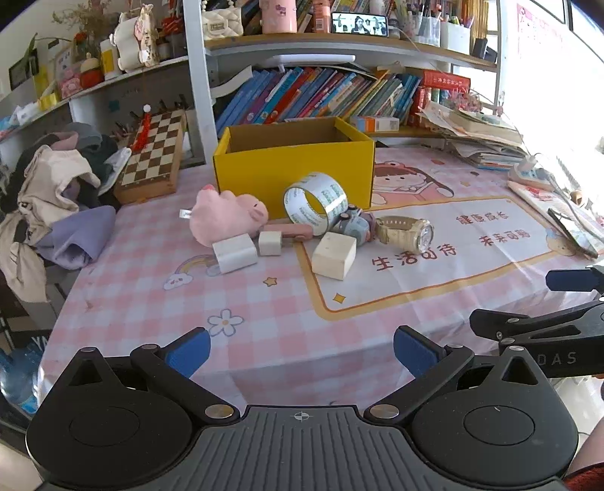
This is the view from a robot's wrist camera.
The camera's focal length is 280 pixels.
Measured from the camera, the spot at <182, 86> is 75.5 centimetres away.
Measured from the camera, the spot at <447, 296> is 29.8 centimetres away.
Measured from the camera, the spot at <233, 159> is 36.7 centimetres away.
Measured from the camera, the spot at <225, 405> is 6.3 centimetres away.
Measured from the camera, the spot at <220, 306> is 30.5 centimetres away.
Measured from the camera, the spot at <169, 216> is 47.5 centimetres away.
